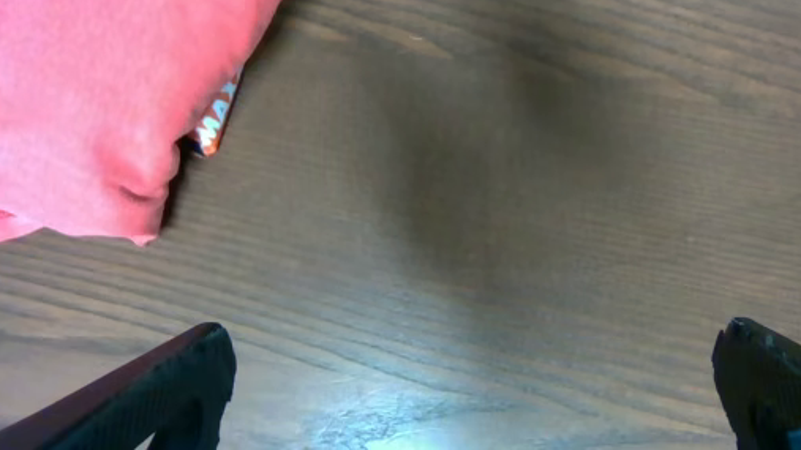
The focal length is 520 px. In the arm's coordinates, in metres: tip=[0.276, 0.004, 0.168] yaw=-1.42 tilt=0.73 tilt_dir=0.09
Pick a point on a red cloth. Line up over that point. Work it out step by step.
Red cloth: pixel (95, 40)
Where the gripper would land: (454, 323)
Gap right in the image ≈ -0.161 m
Gap up in the image ≈ 0.120 m
Image right, in the arm's axes = (cos(yaw), sin(yaw)) = (cos(-1.42), sin(-1.42)) = (0.150, -0.989)
Image up, in the arm's axes = (-sin(yaw), cos(yaw)) = (0.989, 0.150)
Move = gap right · image right + gap up · image up = -0.161 · (0.150, -0.989) + 0.120 · (0.989, 0.150) = (0.095, 0.177) m
New position = tip + move = (0.276, 0.004) + (0.095, 0.177) = (0.371, 0.181) m
Length of the move = √(0.095² + 0.177²) = 0.201 m
Lined up already (within 0.02 m)? 0.201 ≥ 0.02, so no
